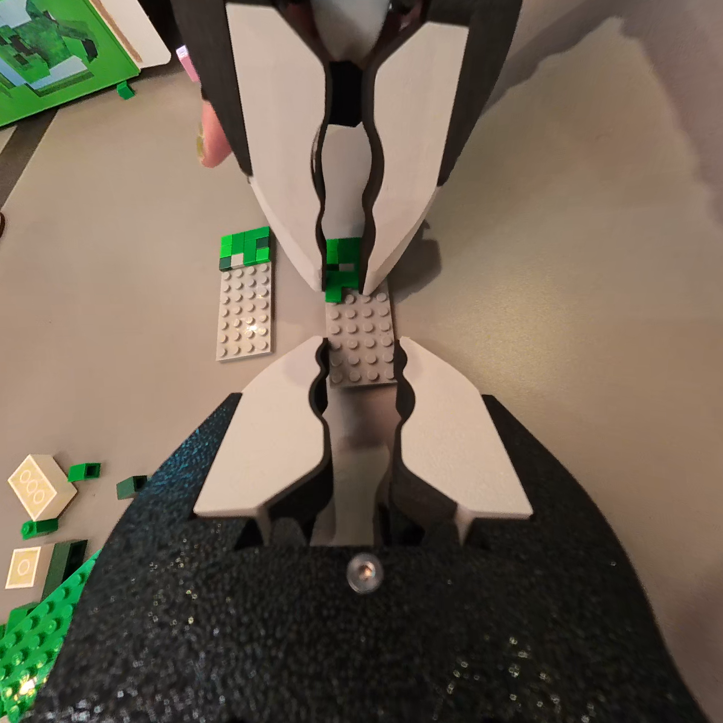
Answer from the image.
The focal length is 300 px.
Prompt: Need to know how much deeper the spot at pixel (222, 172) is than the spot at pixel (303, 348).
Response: 9.8 cm

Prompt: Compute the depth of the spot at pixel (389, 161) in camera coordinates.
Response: 10.6 cm

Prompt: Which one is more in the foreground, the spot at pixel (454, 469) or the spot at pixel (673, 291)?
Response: the spot at pixel (454, 469)

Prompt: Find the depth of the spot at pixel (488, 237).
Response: 15.5 cm

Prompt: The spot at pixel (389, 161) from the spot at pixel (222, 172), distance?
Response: 16.6 cm

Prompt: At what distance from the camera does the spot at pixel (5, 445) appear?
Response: 18.1 cm

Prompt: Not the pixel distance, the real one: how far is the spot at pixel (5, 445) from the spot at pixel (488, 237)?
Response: 30.1 cm

